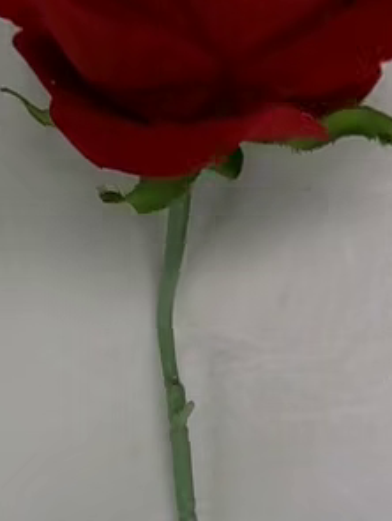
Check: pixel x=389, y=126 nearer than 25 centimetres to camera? yes
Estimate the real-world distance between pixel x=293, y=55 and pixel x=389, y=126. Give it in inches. 2.5 inches
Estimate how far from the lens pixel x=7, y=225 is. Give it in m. 0.186 metres
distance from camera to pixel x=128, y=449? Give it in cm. 20.8 centimetres
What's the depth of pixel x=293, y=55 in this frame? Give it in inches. 4.4 inches
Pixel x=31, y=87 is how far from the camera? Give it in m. 0.174 metres
